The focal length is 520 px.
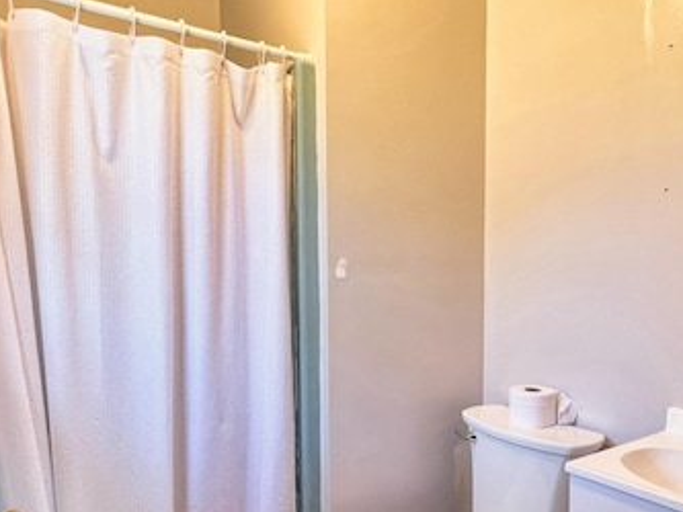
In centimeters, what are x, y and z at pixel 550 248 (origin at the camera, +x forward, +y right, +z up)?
(161, 66, 1)

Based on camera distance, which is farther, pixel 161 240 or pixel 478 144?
pixel 478 144

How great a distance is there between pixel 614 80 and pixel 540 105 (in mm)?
248

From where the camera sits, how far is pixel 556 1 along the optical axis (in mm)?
1636

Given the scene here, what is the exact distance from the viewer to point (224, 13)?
2.34 metres

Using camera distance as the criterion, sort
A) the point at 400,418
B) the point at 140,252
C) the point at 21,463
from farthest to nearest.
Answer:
the point at 400,418 > the point at 140,252 > the point at 21,463

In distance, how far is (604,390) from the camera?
55.9 inches

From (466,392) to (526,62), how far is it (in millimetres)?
1121

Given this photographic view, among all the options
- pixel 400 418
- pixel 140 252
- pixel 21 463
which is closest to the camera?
pixel 21 463

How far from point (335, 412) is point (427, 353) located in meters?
0.38

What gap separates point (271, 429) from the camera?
1.51 metres

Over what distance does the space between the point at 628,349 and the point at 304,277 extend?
37.6 inches

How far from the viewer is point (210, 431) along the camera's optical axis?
4.87 feet

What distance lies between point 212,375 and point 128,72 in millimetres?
828

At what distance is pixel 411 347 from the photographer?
170 cm

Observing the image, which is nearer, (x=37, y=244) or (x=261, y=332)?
(x=37, y=244)

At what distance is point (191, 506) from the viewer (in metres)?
1.46

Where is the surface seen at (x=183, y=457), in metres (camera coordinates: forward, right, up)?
(1.47, -0.45, -0.59)

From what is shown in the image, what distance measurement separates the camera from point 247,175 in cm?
158

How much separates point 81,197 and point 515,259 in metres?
1.29

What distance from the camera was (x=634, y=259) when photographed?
54.1 inches

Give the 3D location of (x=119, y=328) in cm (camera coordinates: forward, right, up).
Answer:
(138, -56, -20)

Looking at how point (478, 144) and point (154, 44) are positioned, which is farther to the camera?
point (478, 144)
